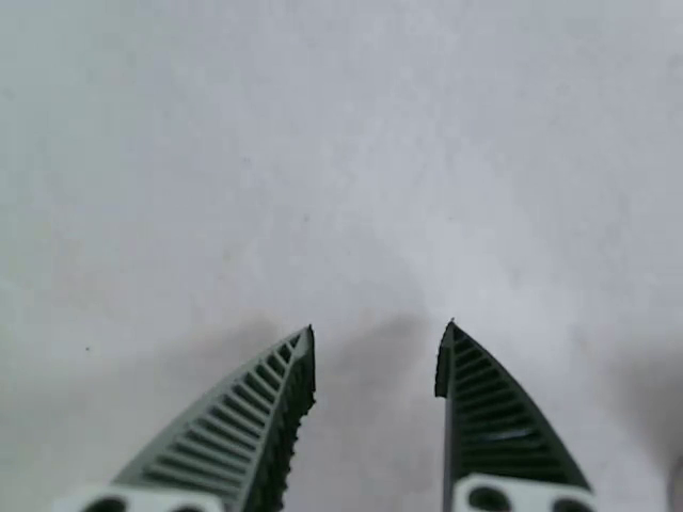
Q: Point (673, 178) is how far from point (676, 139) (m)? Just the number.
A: 0.012
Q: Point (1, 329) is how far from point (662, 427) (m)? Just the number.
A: 0.197
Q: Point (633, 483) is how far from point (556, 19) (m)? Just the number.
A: 0.143
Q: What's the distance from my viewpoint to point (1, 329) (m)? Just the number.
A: 0.136
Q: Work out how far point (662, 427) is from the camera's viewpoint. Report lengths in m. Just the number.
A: 0.148
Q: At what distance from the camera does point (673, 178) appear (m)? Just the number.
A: 0.149
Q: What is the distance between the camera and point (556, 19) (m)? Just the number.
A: 0.146
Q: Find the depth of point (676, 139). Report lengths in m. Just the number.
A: 0.148
